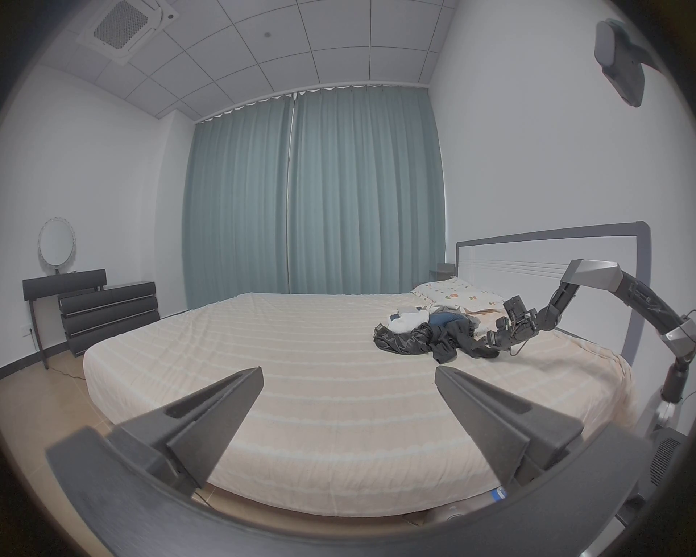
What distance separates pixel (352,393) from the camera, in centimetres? 41.4 cm, roughly.
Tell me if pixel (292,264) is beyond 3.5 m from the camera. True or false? False.
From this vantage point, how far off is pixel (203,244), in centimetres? Depth: 205.2 cm.
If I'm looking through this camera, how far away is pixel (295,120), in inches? Looks like 70.8 in.
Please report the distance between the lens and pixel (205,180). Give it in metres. About 1.955 m.
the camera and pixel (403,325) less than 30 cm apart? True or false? False.
